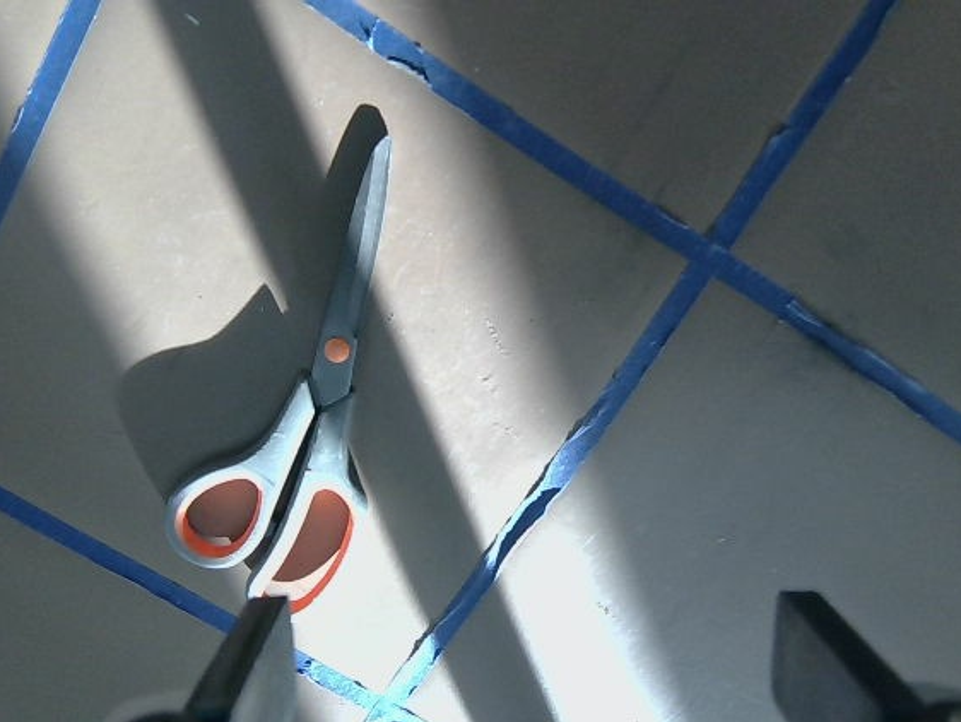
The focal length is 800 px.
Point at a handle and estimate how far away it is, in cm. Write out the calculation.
Position in the image: (219, 512)
Edge pixels: (180, 553), (304, 440)
Size in the image = √((304 - 180)² + (553 - 440)²) = 168 px
True size ≈ 7.0 cm
Depth = focal length · true size / size in the image = 800 · 7.0 / 168 = 33.3 cm
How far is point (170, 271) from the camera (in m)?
0.30
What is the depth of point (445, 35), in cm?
28.0
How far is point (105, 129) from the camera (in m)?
0.29
